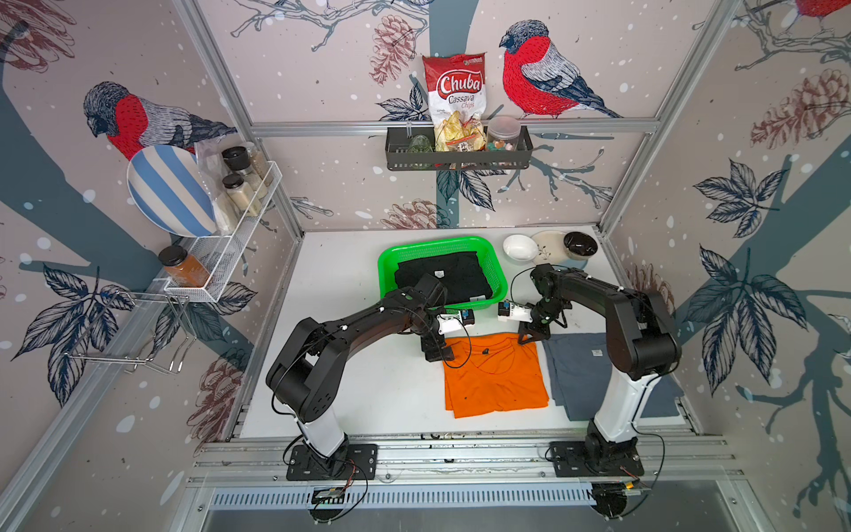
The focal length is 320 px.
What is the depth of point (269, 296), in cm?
111.0
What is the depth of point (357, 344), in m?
0.529
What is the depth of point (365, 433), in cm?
79.5
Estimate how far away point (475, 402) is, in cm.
82.3
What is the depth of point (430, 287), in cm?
73.1
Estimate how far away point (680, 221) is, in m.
0.903
